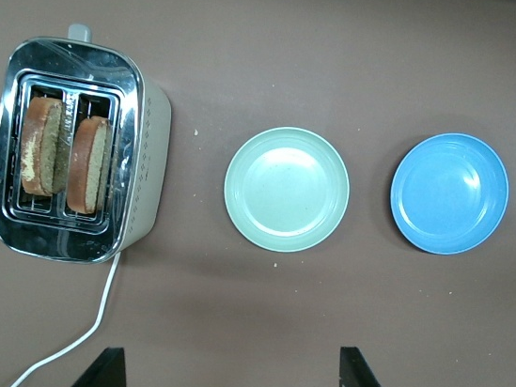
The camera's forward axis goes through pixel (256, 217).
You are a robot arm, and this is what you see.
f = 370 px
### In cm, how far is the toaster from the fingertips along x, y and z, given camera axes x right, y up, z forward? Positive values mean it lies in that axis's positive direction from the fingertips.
-16.5, 21.1, 23.2

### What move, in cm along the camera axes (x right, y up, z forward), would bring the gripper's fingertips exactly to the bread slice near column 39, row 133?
-20.5, 14.5, 19.4

